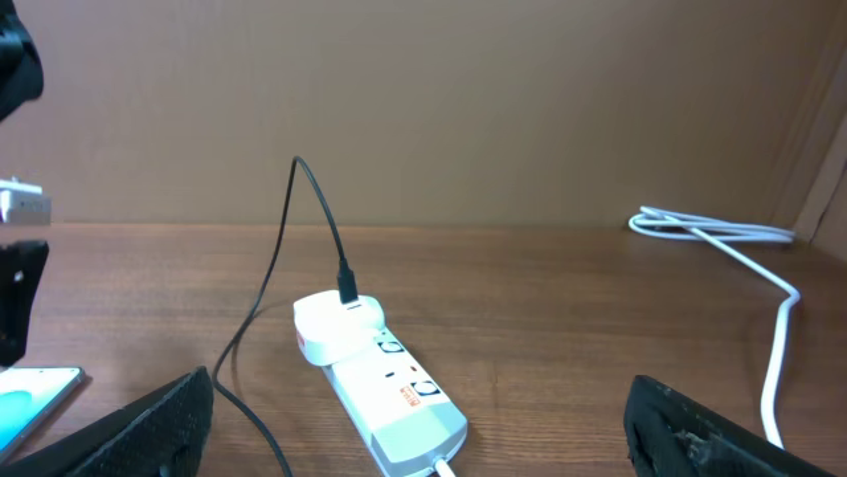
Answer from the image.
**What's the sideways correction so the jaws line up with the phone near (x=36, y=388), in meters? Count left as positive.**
+0.30

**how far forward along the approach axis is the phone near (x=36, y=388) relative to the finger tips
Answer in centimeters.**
18

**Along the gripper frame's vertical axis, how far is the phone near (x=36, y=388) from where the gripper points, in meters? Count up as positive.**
-0.18

